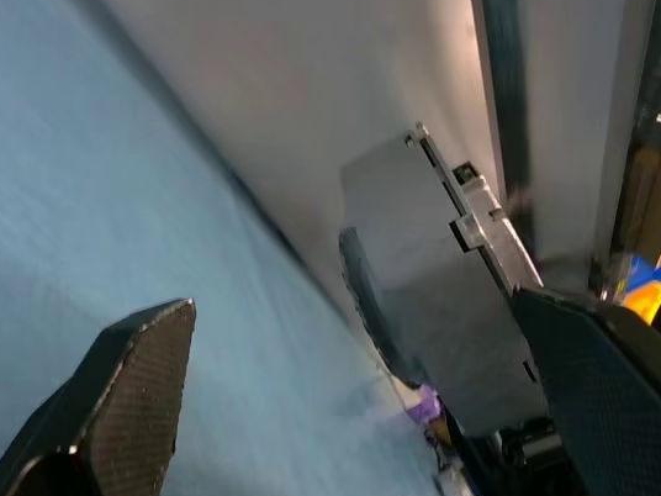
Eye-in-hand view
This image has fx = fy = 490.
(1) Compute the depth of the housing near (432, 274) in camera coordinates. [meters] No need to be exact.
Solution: 0.11
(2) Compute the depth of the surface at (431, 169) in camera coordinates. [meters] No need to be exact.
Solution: 0.12
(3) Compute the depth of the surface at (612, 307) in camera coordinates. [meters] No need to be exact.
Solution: 0.08
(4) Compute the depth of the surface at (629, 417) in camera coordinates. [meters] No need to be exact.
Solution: 0.07
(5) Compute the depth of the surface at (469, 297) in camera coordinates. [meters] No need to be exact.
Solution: 0.11
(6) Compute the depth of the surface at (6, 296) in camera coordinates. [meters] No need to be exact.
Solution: 0.17
